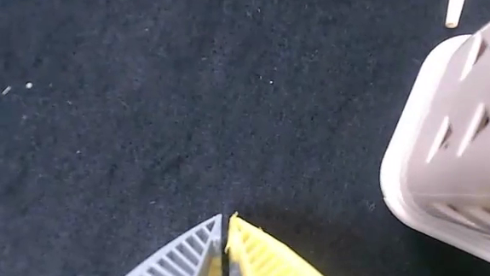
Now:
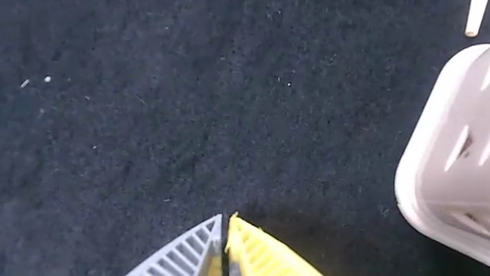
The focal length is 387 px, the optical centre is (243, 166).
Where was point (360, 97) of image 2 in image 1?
[342, 93]
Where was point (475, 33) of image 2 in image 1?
[456, 24]
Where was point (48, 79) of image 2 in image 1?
[29, 85]
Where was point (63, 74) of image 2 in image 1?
[44, 80]
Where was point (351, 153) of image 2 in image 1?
[335, 148]
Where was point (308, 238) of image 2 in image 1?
[296, 235]
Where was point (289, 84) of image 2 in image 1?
[271, 81]
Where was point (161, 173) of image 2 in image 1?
[146, 176]
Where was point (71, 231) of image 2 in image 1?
[57, 237]
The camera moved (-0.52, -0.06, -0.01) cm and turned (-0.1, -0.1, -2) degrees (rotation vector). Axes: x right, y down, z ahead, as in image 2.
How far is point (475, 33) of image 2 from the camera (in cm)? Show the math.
Same point in image 1: (456, 24)
Lens distortion: small
Corrected for the turn = (456, 24) rotated by (0.1, 0.1, 2) degrees = (462, 31)
Shift in x = 462 - 475 = -13 px
Pixels from centre = 462 - 243 = 219 px
Depth = (focal length × move right - pixels from centre × move ahead) / shift = (387 × (-0.52) - 219 × (-0.01)) / (-13) = (-201.24 - (-2.19)) / (-13) = -199.05 / (-13) = 15.3 cm
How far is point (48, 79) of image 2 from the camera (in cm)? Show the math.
Same point in image 1: (29, 85)
Lens distortion: small
Corrected for the turn = (29, 85) rotated by (0.1, 0.1, 2) degrees = (33, 77)
Shift in x = 33 - 48 = -15 px
Pixels from centre = 33 - 243 = -210 px
Depth = (focal length × move right - pixels from centre × move ahead) / shift = (387 × (-0.52) - (-210) × (-0.01)) / (-15) = (-201.24 - 2.1) / (-15) = -203.34 / (-15) = 13.6 cm
